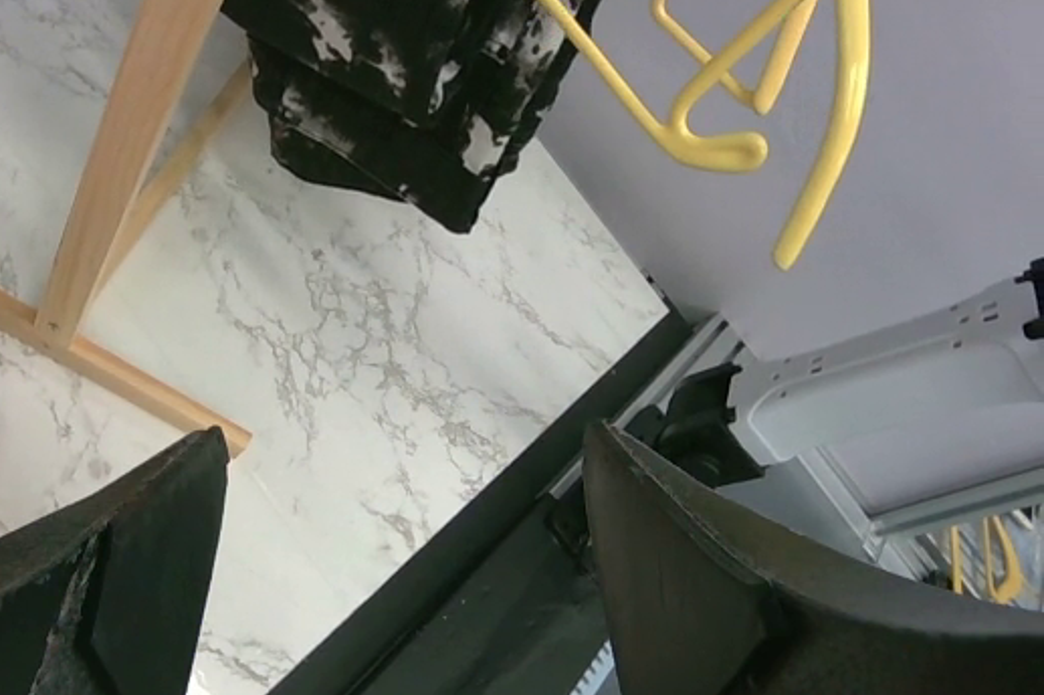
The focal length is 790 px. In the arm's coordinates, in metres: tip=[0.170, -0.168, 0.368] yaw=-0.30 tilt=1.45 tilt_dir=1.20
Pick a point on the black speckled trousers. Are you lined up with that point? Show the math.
Black speckled trousers: at (408, 63)
Where the gripper would land if it went straight down: (69, 686)
Gap right in the image ~ 0.079 m
Gap up in the image ~ 0.298 m
Image right, in the arm's axes = (cos(yaw), sin(yaw)) = (cos(-0.30), sin(-0.30)) = (0.955, -0.296)
Image up, in the arm's axes = (-sin(yaw), cos(yaw)) = (0.296, 0.955)
Move = gap right * image right + gap up * image up = 0.079 * (0.955, -0.296) + 0.298 * (0.296, 0.955) = (0.164, 0.261) m
Target = tip + move = (0.170, -0.168) + (0.164, 0.261) = (0.334, 0.093) m
Length of the move = sqrt(0.164**2 + 0.261**2) = 0.308 m
Lined up (within 0.02 m)? 0.308 >= 0.02, so no
